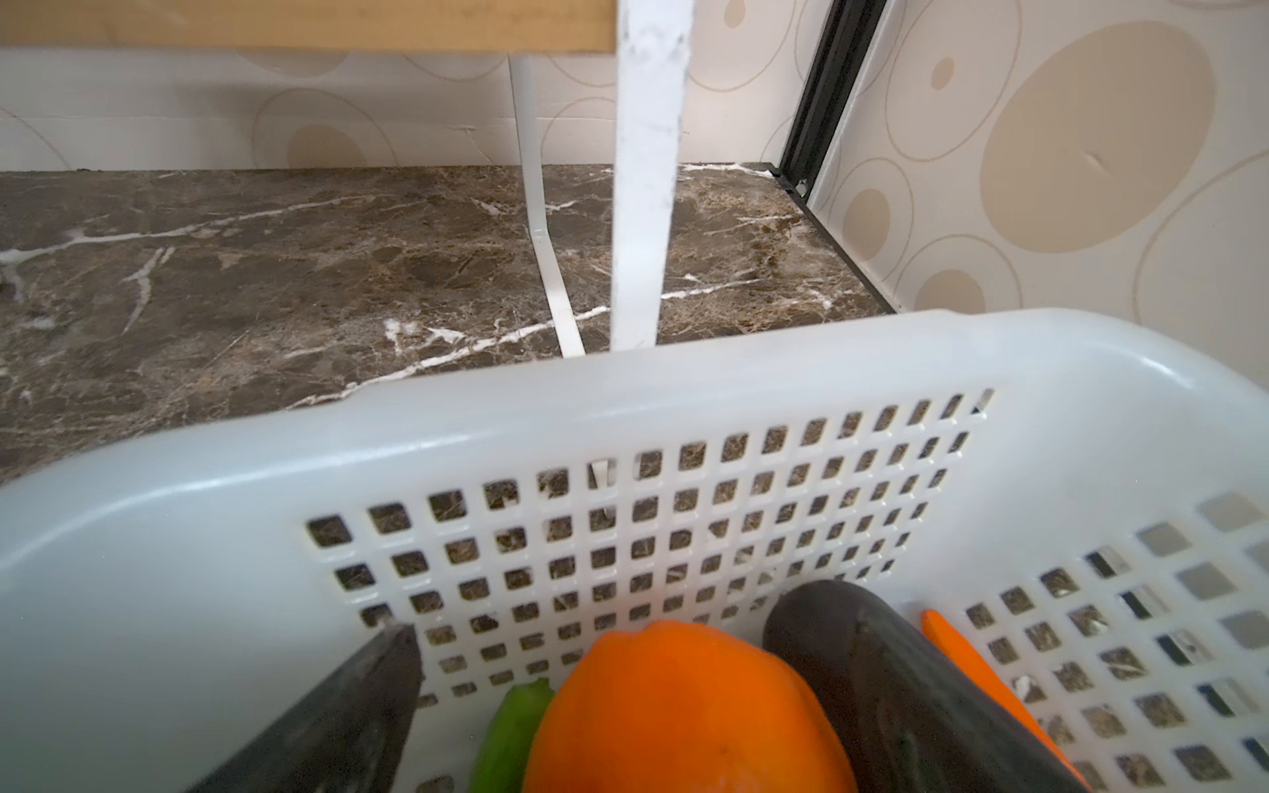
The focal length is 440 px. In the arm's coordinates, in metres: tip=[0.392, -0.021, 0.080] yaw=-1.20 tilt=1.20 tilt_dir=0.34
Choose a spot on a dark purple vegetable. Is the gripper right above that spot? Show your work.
Dark purple vegetable: pixel (893, 686)
Going straight down, the gripper lands at: (612, 707)
Offset right in the picture ≈ 0.046 m
Offset up in the picture ≈ -0.009 m, after correcting for the viewing angle (in raw pixels, the point is above the landing spot)
Picture right, in the arm's axes = (cos(yaw), sin(yaw)) = (cos(-1.20), sin(-1.20)) = (0.362, -0.932)
Picture up, in the arm's axes = (-sin(yaw), cos(yaw)) = (0.932, 0.362)
Move = offset right × picture right + offset up × picture up = 0.046 × (0.362, -0.932) + (-0.009) × (0.932, 0.362) = (0.008, -0.046) m
Goal = tip + move = (0.392, -0.021) + (0.008, -0.046) = (0.400, -0.067) m
Length of the move = √(0.008² + (-0.046)²) = 0.047 m
Lined up (within 0.02 m)? 0.047 ≥ 0.02, so no
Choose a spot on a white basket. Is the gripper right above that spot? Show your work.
White basket: pixel (618, 425)
Going straight down, the gripper lands at: (612, 707)
Offset right in the picture ≈ -0.005 m
Offset up in the picture ≈ 0.030 m
Picture right, in the arm's axes = (cos(yaw), sin(yaw)) = (cos(-1.20), sin(-1.20)) = (0.362, -0.932)
Picture up, in the arm's axes = (-sin(yaw), cos(yaw)) = (0.932, 0.362)
Move = offset right × picture right + offset up × picture up = -0.005 × (0.362, -0.932) + 0.030 × (0.932, 0.362) = (0.026, 0.016) m
Goal = tip + move = (0.392, -0.021) + (0.026, 0.016) = (0.418, -0.005) m
Length of the move = √(0.026² + 0.016²) = 0.031 m
Lined up (within 0.02 m)? 0.031 ≥ 0.02, so no
